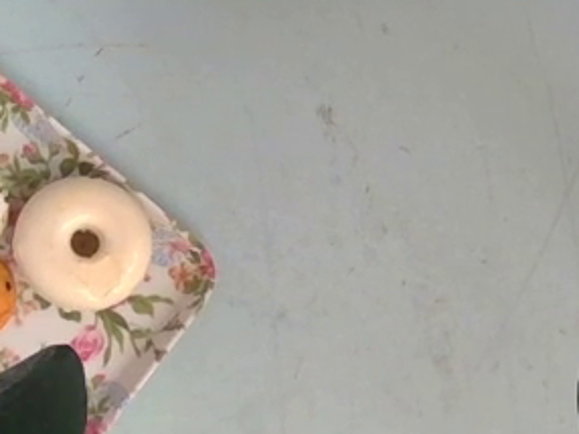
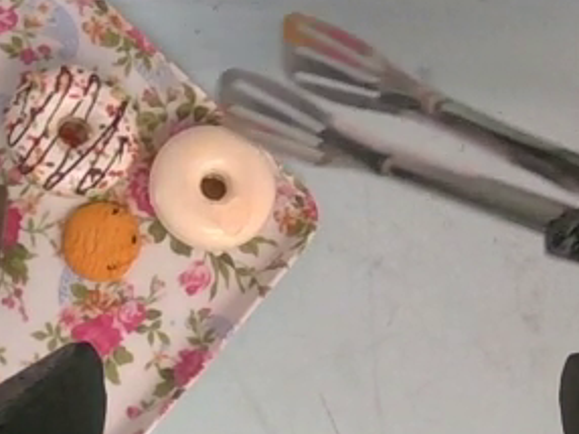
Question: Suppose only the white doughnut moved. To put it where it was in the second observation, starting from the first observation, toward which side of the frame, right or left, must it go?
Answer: Right

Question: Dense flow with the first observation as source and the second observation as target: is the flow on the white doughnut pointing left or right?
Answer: Right

